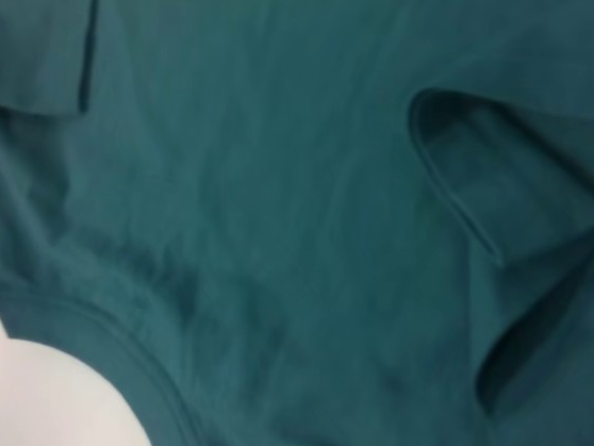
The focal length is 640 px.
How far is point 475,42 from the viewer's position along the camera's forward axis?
22.3 centimetres

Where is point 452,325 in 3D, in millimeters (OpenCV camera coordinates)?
(52, 34, 214)

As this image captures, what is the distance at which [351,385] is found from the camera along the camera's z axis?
236 mm

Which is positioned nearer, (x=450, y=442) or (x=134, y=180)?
(x=450, y=442)

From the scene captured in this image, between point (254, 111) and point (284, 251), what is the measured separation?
6.6 cm

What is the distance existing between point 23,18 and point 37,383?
22.3cm

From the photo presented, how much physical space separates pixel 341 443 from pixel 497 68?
0.14m

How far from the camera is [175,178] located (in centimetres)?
31.1

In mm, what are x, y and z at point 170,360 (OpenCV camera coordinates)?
(-58, 63, 301)

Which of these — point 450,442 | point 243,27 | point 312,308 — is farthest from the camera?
point 243,27

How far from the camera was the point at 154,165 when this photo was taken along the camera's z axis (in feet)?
1.05

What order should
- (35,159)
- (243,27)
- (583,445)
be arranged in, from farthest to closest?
(35,159) > (243,27) > (583,445)

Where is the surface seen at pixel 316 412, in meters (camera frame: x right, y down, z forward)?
(0.007, 0.072, 0.244)

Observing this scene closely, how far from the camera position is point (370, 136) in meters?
0.24

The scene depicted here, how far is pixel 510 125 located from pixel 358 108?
2.46 inches

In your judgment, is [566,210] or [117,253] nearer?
[566,210]

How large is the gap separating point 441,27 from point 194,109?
128 mm

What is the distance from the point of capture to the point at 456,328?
0.699 ft

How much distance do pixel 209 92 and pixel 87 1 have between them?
0.403ft

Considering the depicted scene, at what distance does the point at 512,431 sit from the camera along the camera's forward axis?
198 mm

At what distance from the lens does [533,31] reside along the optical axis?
0.688 feet

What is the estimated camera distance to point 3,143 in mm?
407
